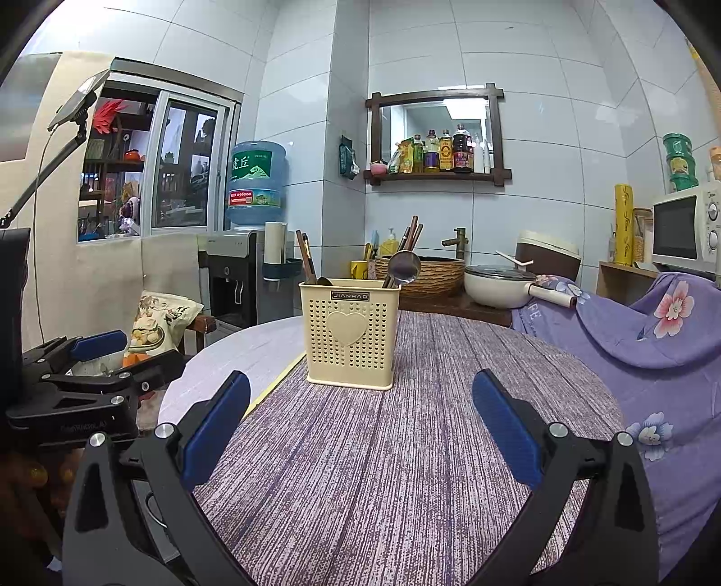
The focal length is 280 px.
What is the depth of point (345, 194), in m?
1.324
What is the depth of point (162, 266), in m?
0.983
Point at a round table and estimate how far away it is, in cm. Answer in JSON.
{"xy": [405, 473], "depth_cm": 23.0}
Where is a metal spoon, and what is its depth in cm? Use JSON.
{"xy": [404, 267], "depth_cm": 38.4}
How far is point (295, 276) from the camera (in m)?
1.188
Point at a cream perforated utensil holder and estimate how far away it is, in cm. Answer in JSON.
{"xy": [349, 331], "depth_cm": 38.7}
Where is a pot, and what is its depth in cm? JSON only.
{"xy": [500, 281], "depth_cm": 83.3}
